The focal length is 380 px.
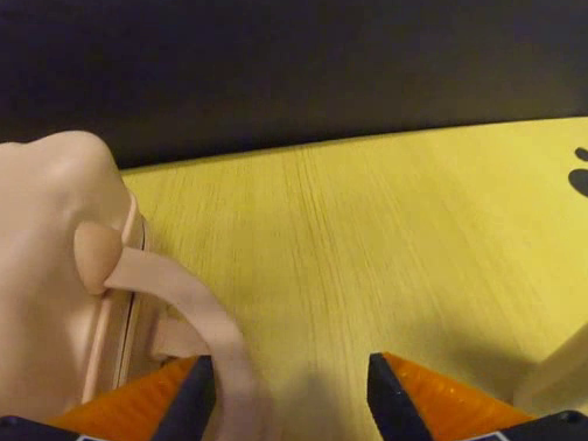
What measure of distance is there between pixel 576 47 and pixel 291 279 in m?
0.411

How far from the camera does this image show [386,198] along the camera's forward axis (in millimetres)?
319

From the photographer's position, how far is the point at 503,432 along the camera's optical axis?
0.071 metres

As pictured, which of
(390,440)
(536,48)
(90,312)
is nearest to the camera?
(390,440)

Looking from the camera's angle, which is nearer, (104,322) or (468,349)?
(104,322)

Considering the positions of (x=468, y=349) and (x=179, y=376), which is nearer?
(x=179, y=376)

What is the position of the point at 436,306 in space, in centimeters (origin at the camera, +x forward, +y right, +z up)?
(23.4, 9.4, -6.6)

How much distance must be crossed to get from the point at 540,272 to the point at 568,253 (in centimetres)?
4.0

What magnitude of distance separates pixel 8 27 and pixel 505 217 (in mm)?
472

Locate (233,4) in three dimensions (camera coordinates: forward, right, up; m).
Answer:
(0.242, -0.047, 0.186)

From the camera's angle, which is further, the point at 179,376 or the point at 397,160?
the point at 397,160

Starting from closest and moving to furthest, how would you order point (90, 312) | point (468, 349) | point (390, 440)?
1. point (390, 440)
2. point (90, 312)
3. point (468, 349)

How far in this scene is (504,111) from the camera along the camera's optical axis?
1.202 feet

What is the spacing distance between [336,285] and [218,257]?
92mm

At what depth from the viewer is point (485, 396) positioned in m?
0.100

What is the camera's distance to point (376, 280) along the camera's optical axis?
10.08 inches

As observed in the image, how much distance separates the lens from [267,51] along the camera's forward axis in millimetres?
284

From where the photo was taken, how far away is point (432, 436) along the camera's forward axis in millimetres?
82

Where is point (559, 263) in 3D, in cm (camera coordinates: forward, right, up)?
(24.3, 20.8, -4.3)

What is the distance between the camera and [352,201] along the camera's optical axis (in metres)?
0.319

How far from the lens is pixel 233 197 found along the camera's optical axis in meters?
0.333

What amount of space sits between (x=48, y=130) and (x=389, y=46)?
0.344 metres

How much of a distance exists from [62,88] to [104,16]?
92mm
